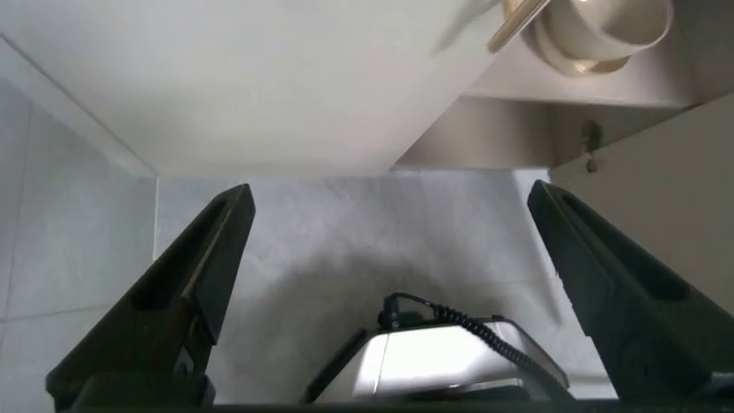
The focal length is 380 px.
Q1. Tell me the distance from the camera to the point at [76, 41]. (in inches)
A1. 10.2 inches.

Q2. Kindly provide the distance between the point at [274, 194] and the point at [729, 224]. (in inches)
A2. 28.7 inches.

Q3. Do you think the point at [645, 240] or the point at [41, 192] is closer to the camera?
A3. The point at [41, 192].

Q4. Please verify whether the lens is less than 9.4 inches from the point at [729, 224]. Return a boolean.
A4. False

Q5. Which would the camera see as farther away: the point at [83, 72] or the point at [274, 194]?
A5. The point at [274, 194].

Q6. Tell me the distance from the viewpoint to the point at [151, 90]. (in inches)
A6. 12.9 inches.

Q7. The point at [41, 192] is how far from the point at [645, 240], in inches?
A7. 32.7 inches.

